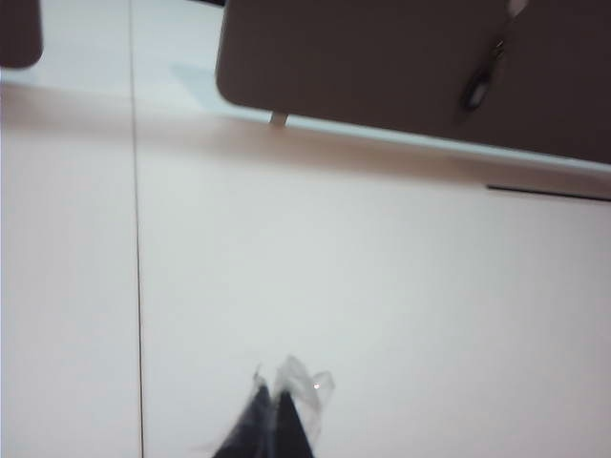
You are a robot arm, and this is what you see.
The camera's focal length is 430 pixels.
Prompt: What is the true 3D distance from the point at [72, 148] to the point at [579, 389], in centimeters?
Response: 54 cm.

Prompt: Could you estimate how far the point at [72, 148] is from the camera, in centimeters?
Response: 45 cm.

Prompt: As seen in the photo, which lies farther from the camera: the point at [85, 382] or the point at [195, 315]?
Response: The point at [195, 315].

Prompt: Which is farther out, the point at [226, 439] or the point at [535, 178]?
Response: The point at [535, 178].

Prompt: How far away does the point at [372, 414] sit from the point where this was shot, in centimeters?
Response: 30 cm.

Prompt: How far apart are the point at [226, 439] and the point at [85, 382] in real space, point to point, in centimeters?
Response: 9 cm.

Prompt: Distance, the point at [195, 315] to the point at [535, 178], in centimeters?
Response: 70 cm.

